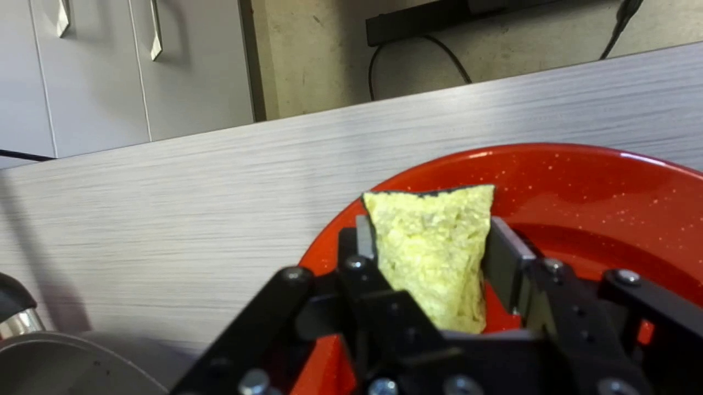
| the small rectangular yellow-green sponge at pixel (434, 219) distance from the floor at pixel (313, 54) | 44.6 in. |
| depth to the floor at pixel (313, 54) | 46.9 in. |
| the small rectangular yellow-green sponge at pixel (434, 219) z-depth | 6.0 in. |
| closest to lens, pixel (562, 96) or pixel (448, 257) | Pixel (448, 257). |
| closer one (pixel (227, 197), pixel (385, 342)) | Pixel (385, 342). |
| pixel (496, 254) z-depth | 6.0 in. |
